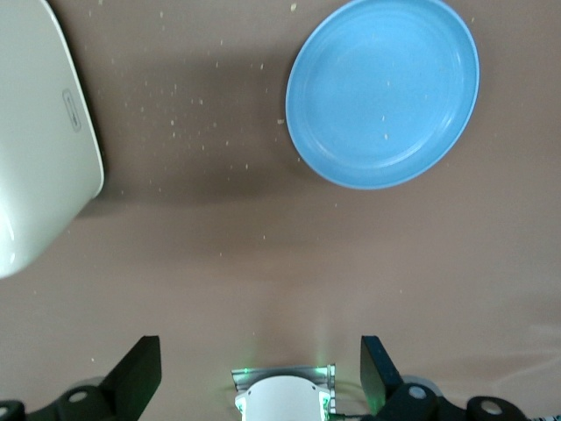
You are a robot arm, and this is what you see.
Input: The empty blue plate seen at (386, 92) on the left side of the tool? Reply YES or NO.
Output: NO
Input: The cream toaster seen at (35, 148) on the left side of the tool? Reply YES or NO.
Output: YES
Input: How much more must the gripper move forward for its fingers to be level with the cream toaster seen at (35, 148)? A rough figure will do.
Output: Close to 12 cm.
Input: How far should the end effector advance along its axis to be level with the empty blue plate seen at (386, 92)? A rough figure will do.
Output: 21 cm more.
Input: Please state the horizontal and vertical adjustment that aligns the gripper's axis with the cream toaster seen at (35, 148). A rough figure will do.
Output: It's 19 cm left and 11 cm up in the gripper's frame.
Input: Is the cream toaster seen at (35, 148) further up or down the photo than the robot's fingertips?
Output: The cream toaster seen at (35, 148) is further up in the photo.
